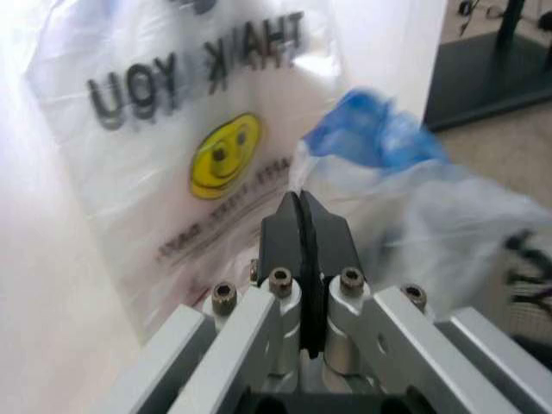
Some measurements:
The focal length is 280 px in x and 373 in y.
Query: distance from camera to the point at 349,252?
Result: 0.106 meters.
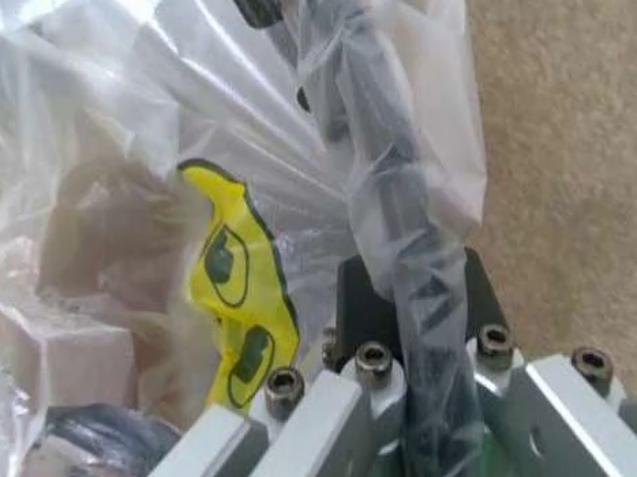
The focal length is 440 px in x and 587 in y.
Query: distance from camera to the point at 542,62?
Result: 0.316 meters.
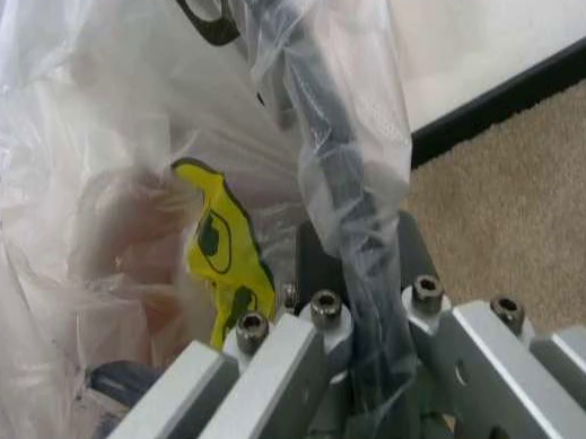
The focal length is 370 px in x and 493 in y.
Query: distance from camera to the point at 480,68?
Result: 0.475 meters.
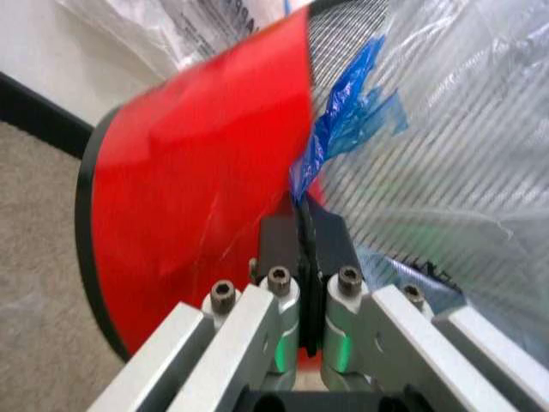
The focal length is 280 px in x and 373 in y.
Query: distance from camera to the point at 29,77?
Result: 0.361 meters.
